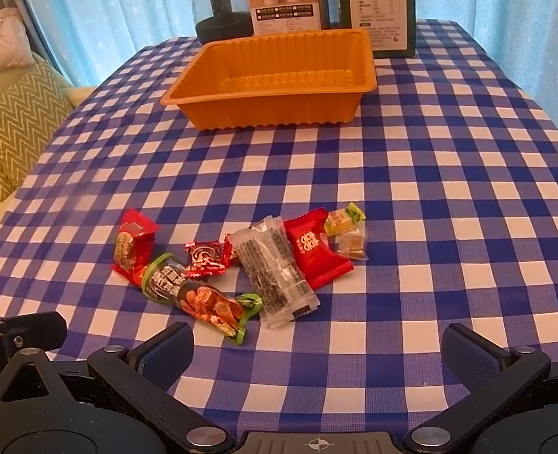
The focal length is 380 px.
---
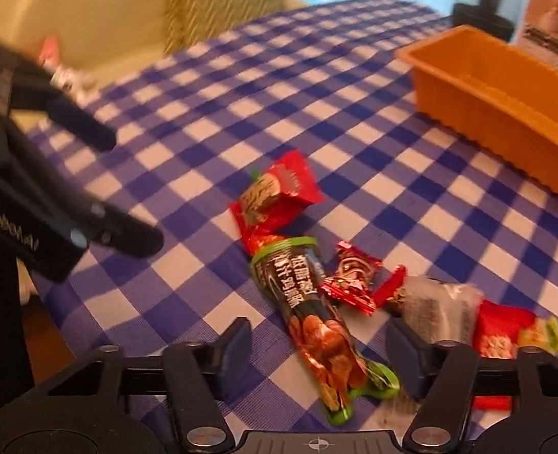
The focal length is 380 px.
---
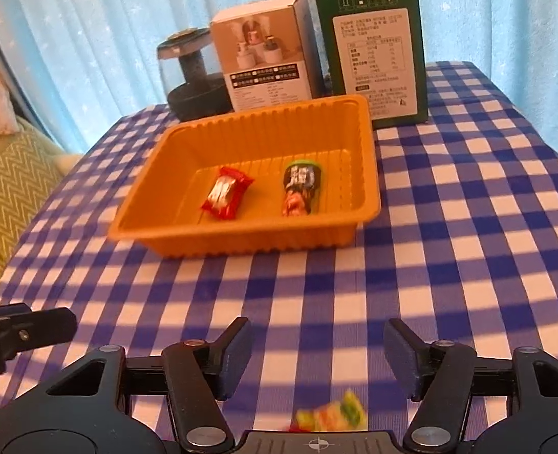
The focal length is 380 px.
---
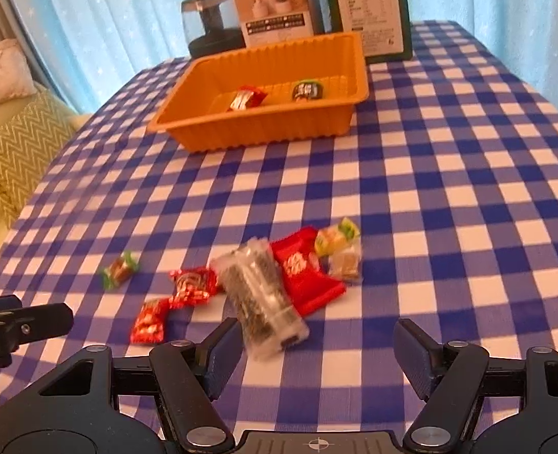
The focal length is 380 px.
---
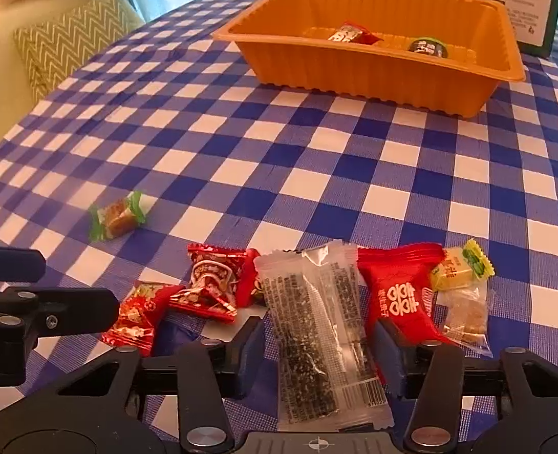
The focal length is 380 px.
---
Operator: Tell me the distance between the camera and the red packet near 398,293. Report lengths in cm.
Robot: 16.4 cm
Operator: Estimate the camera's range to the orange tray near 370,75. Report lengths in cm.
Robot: 30.4 cm
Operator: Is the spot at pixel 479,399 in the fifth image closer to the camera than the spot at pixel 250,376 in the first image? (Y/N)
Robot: Y
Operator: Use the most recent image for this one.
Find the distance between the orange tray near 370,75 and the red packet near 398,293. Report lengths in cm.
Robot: 21.4 cm
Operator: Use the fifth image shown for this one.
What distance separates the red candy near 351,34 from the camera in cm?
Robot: 35.7 cm
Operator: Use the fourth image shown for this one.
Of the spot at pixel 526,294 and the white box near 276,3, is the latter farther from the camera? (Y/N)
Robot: Y
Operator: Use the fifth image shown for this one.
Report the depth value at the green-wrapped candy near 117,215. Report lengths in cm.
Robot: 24.4 cm
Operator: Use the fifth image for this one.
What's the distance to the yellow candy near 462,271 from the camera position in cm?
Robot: 18.3 cm
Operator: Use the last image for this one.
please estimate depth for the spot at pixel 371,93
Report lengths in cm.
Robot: 32.4 cm
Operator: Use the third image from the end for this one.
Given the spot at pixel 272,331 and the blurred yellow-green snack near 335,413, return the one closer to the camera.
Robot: The blurred yellow-green snack near 335,413
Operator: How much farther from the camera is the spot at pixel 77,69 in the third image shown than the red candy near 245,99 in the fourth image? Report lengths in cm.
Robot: 61.5 cm
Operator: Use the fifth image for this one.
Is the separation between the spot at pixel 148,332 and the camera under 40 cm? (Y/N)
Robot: Y
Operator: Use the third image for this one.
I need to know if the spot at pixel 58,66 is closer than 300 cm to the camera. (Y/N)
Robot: Y
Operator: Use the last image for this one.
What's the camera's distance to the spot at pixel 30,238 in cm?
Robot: 26.0 cm
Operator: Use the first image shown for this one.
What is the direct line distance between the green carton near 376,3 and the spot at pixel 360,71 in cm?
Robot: 16.6 cm
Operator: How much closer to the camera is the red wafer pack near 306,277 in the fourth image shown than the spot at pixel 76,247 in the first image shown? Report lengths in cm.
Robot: 12.2 cm
